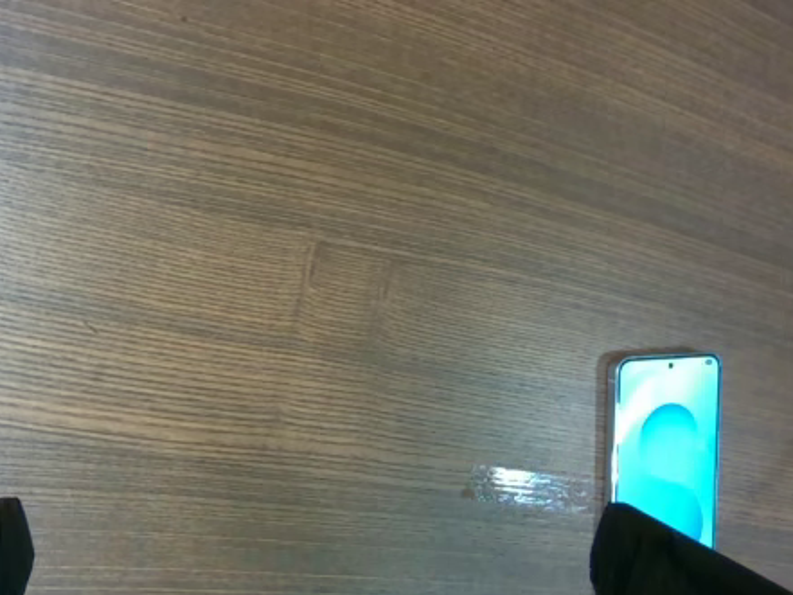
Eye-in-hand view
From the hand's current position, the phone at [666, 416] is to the right.
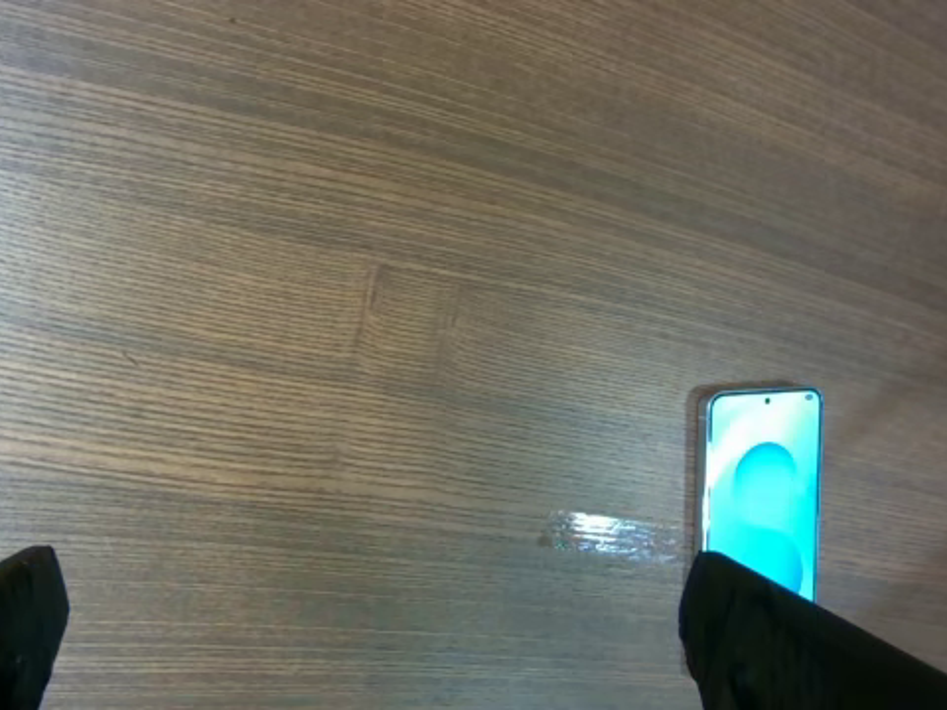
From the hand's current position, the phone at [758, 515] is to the right.
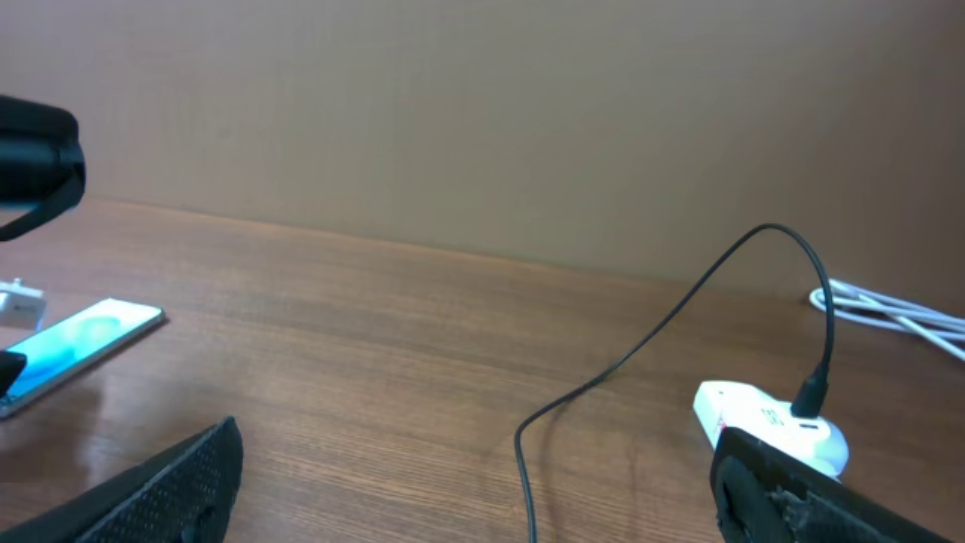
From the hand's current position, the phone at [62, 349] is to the left.
